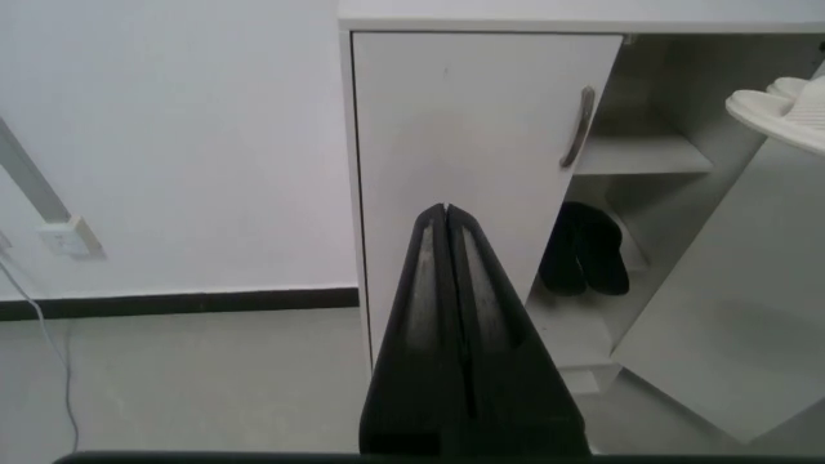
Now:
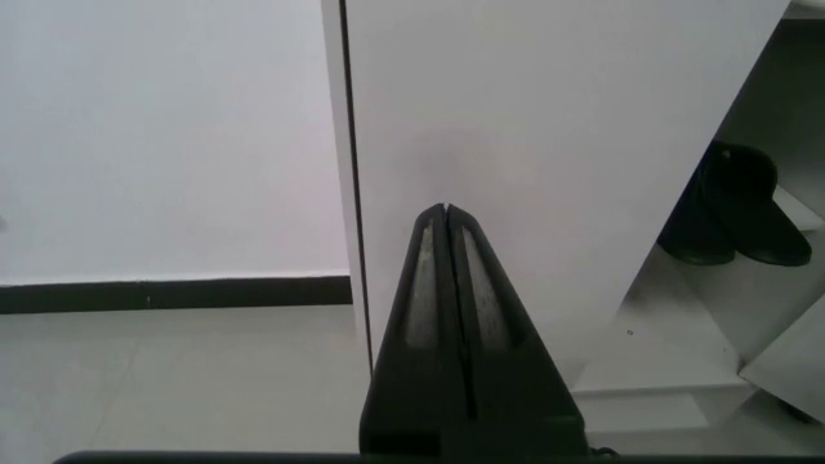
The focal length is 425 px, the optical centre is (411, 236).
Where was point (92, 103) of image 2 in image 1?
[183, 182]
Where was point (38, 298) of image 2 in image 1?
[122, 305]
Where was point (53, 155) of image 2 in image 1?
[151, 212]
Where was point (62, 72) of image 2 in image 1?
[167, 165]
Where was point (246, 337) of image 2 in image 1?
[278, 332]
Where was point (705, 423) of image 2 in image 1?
[597, 389]
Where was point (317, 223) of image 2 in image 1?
[332, 253]
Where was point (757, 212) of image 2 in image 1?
[603, 261]
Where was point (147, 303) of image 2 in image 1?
[203, 308]
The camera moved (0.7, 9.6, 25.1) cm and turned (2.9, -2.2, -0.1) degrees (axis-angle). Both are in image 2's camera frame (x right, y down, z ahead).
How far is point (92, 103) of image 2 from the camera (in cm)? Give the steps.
Same point in image 1: (183, 182)
Lens distortion: small
Without the rotation = (183, 182) rotated by (-2.9, 2.2, 0.1) degrees = (205, 204)
Shift in x = 205 - 92 = 113 px
Pixels from centre = 205 - 411 = -206 px
Depth = (focal length · move right - pixels from centre · move ahead) / shift = (425 · 0.7 - (-206) · 25.1) / 113 = (297.5 - (-5170.6)) / 113 = 5468.1 / 113 = 48.4 cm
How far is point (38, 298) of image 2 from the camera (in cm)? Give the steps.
Same point in image 1: (122, 305)
Lens distortion: small
Without the rotation = (122, 305) rotated by (-2.9, 2.2, 0.1) degrees = (143, 325)
Shift in x = 143 - 38 = 105 px
Pixels from centre = 143 - 411 = -268 px
Depth = (focal length · move right - pixels from centre · move ahead) / shift = (425 · 0.7 - (-268) · 25.1) / 105 = (297.5 - (-6726.8)) / 105 = 7024.3 / 105 = 66.9 cm
